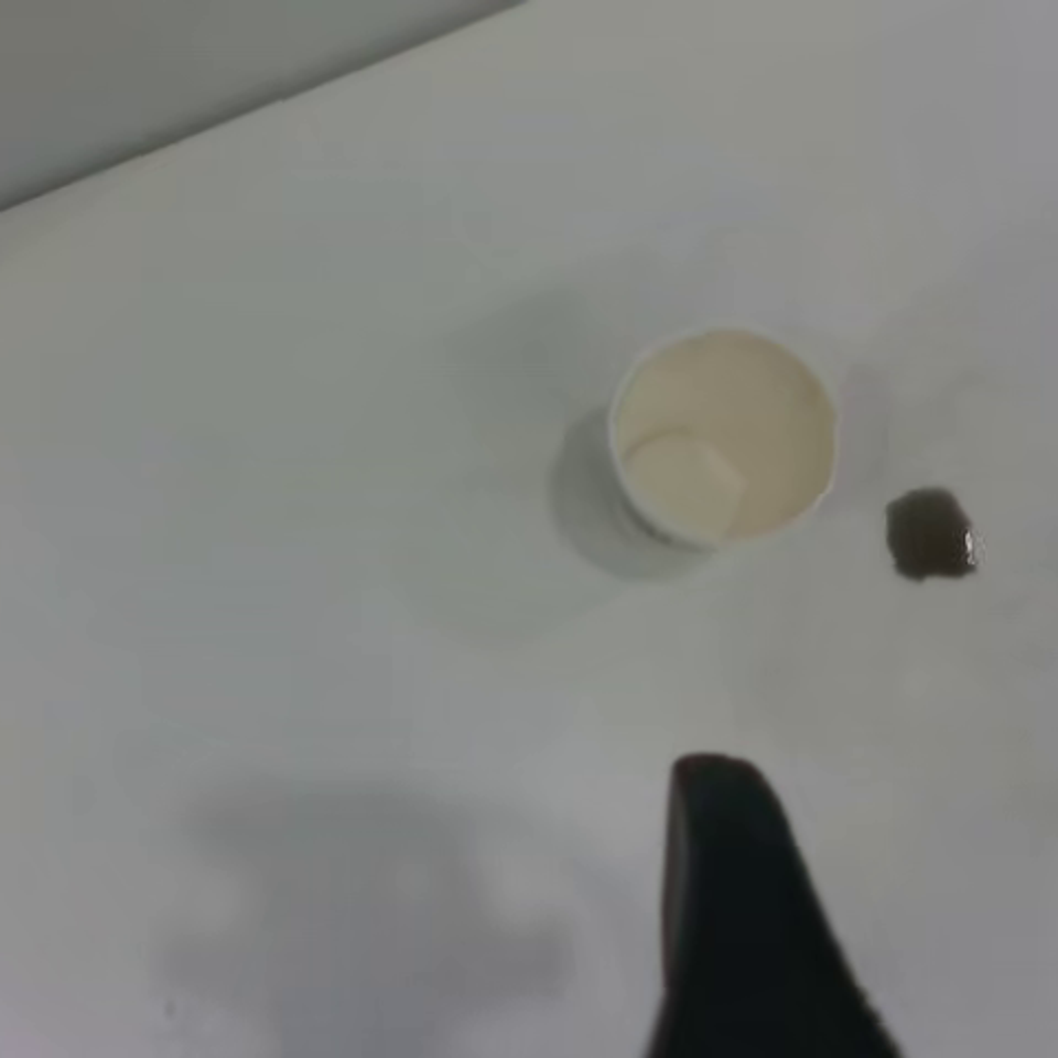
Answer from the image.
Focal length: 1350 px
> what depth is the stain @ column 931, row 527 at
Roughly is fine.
25 inches
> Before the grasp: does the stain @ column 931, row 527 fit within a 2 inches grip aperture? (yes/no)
yes
